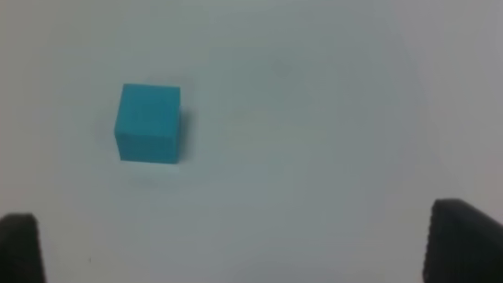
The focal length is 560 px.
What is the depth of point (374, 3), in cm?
49.8
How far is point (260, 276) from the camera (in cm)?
34.7
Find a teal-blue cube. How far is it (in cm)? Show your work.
Position in the image: (148, 118)
Edge pixels: (145, 161), (150, 85)
Size in pixels = √((150 − 145)² + (161 − 85)²) = 76 px
Physical size ≈ 5.2 cm
Depth = focal length × physical size / size in pixels = 560 × 5.2 / 76 = 38.3 cm
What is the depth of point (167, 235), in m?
0.361
